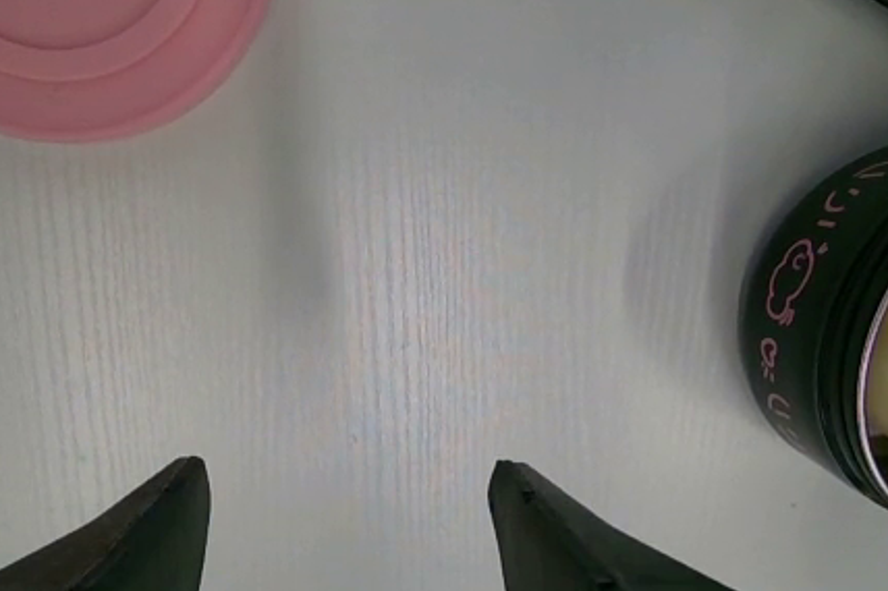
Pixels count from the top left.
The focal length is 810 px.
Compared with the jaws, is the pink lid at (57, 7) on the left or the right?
left

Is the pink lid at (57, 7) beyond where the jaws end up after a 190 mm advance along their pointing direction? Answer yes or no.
no

